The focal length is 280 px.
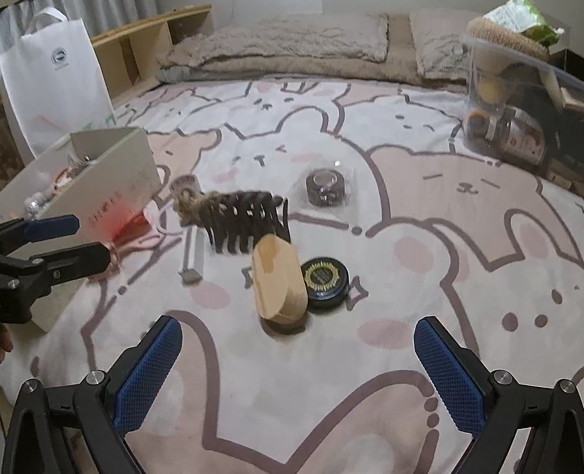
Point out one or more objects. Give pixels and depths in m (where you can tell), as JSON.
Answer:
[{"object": "white tote bag", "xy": [54, 79]}, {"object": "wooden brush", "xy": [279, 285], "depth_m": 0.220}, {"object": "small wrapped roll", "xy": [326, 187], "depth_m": 0.320}, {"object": "round black tin", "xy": [325, 278], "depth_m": 0.239}]

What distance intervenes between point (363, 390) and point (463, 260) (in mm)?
170

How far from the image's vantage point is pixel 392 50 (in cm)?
68.0

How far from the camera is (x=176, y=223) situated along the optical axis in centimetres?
34.6

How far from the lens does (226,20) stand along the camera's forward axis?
3.393ft

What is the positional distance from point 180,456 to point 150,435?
0.032 meters

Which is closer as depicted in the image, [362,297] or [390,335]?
[390,335]

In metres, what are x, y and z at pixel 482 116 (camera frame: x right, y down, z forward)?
(0.335, -0.215, 0.367)

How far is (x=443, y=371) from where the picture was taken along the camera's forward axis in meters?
0.079

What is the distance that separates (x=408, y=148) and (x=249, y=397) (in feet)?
1.364

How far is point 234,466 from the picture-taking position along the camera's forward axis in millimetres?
145

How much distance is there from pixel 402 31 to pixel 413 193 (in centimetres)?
83.9

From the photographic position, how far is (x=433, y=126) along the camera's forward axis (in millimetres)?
455

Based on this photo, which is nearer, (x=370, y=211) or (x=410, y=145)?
(x=370, y=211)

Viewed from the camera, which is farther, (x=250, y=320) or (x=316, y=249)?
(x=316, y=249)

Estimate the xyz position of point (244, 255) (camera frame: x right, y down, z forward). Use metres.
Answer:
(-0.050, 0.019, 0.293)

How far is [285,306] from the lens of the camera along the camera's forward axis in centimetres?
20.8

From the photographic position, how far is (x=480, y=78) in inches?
13.64
